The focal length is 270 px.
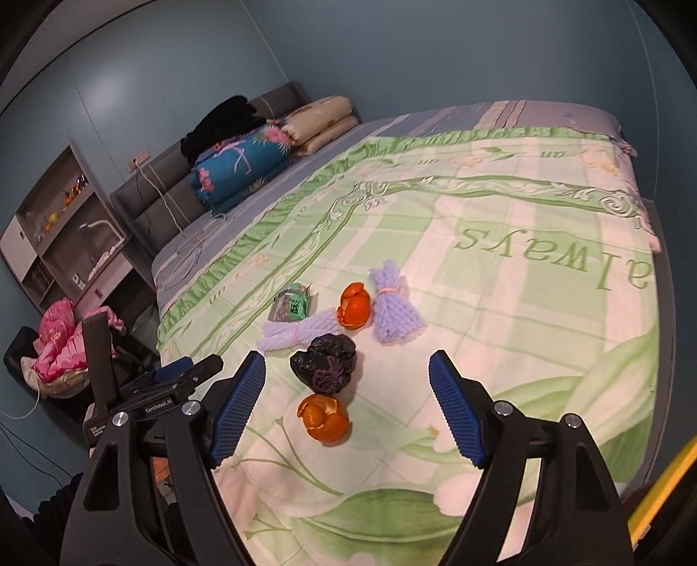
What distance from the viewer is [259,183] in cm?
146.7

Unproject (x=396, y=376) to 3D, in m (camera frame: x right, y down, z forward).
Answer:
(0.056, 0.109, 0.296)

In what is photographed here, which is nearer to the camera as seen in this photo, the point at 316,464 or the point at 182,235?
the point at 316,464

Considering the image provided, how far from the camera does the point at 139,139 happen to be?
1330mm

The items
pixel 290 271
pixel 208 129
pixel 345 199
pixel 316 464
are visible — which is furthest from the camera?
pixel 208 129

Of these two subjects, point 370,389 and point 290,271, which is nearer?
point 370,389

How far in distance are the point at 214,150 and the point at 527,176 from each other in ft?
5.000

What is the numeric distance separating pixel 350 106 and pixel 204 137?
3.538ft

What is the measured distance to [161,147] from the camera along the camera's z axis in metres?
1.476

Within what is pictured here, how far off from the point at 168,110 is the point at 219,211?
1.110 m

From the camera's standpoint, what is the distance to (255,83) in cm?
177.9

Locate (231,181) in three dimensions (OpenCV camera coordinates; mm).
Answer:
(-646, -560, 1303)

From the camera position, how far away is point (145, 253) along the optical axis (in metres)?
1.479

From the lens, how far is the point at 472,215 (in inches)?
16.96

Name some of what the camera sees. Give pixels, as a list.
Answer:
- bin (667,488)

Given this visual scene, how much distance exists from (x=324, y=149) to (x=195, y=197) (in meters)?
0.989

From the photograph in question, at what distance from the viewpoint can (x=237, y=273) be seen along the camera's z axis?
2.349 ft

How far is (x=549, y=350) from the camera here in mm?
222
